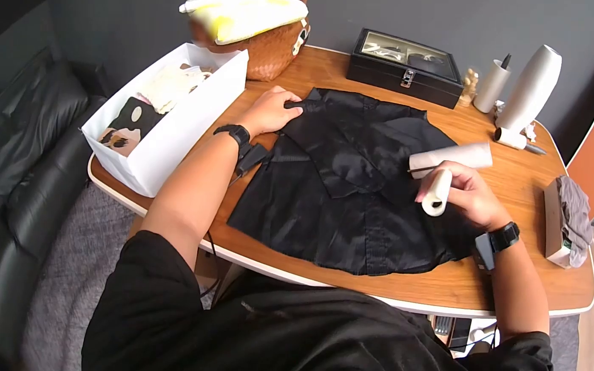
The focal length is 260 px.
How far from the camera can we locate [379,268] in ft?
1.254

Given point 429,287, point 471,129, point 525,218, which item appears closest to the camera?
point 429,287

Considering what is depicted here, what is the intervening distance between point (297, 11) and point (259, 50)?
139 mm

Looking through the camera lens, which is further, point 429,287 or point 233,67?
point 233,67

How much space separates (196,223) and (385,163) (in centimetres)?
35.9

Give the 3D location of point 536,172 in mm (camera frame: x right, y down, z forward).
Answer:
(652, -15, 494)

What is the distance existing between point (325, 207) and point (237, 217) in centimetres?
14.8

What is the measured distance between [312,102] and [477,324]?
0.976 meters

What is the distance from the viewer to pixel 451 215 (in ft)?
1.335

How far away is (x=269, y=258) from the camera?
38.2 centimetres

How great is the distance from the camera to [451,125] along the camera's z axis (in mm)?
566

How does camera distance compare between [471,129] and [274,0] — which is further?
[471,129]

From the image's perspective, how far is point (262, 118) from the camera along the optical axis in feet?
1.650

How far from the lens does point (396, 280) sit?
36.9 centimetres

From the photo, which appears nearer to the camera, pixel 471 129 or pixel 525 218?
pixel 525 218

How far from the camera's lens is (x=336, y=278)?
370 mm

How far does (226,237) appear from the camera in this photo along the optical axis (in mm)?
405

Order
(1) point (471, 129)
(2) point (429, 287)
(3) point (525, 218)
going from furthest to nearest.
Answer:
(1) point (471, 129) → (3) point (525, 218) → (2) point (429, 287)

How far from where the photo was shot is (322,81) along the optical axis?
0.648 metres

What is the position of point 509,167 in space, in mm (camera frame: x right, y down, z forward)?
(537, -31, 502)

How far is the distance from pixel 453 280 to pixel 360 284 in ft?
0.543

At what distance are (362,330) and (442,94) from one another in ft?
2.093

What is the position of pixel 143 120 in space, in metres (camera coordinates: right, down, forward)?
(-0.326, -0.123, 0.464)
